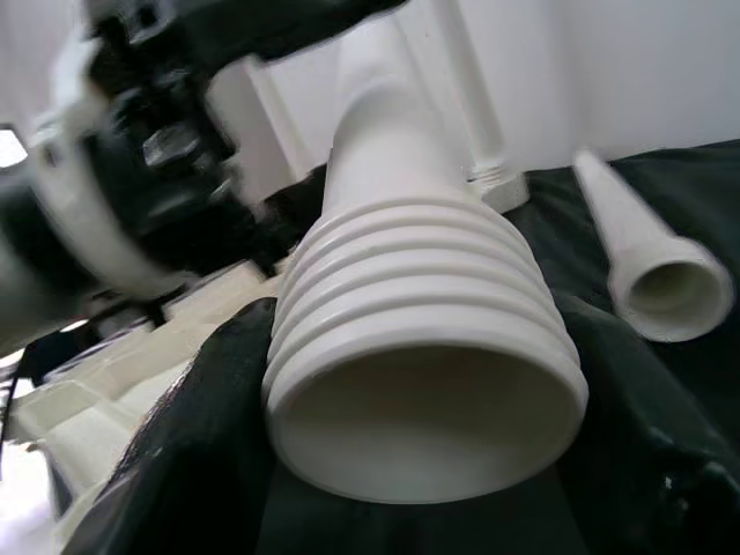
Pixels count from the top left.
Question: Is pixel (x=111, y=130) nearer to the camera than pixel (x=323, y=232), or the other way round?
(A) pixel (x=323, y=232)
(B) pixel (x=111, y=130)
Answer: (A) pixel (x=323, y=232)

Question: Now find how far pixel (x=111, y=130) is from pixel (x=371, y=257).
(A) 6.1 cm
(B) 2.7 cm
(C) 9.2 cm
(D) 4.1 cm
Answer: (C) 9.2 cm

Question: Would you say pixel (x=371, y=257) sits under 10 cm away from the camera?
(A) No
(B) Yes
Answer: (B) Yes

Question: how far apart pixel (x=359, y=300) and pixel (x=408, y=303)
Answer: 0.6 cm

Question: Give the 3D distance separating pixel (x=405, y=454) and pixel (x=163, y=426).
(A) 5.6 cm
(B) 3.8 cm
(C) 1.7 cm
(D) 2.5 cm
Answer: (B) 3.8 cm

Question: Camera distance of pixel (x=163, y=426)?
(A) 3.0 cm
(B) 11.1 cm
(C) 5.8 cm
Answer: (C) 5.8 cm

